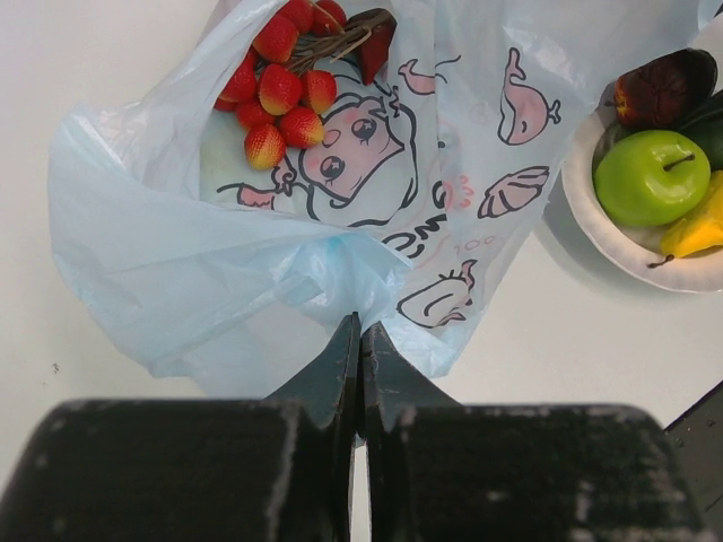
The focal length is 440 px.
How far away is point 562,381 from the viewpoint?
14.71 inches

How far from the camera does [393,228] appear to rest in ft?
1.294

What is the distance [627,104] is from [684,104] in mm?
40

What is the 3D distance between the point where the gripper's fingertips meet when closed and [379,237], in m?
0.246

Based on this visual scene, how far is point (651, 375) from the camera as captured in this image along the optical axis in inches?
14.91

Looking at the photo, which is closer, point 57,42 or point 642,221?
point 642,221

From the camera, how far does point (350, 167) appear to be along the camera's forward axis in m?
0.412

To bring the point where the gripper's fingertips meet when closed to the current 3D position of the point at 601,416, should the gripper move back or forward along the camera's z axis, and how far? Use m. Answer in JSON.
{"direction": "back", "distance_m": 0.115}

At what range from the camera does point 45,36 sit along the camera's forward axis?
1.417ft

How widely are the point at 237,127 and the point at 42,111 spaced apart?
184 mm

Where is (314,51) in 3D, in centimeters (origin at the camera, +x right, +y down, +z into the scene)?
(-4.6, -20.4, 40.1)

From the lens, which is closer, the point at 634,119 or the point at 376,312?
the point at 376,312

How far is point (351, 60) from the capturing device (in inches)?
17.25

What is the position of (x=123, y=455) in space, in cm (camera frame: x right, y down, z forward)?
(-1.8, 1.3, 3.3)

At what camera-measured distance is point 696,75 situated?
13.67 inches

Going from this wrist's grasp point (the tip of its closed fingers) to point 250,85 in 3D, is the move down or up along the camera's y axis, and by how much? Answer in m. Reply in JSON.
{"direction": "up", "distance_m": 0.180}

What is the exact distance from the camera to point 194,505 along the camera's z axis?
0.030m

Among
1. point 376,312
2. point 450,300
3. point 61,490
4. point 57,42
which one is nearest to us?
point 61,490

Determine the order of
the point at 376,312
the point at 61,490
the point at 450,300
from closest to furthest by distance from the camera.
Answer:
the point at 61,490
the point at 376,312
the point at 450,300

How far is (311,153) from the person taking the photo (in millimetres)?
414

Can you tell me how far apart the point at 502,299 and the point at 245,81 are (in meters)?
0.290

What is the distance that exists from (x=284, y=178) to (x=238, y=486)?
1.305 ft

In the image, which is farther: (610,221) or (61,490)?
(610,221)

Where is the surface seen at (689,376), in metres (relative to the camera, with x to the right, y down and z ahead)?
(0.282, 0.089, 0.380)

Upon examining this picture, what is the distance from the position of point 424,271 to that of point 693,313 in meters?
0.251

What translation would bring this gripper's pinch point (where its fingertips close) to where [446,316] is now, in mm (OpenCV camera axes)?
(66, 16, 202)

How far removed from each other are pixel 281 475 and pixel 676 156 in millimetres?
420
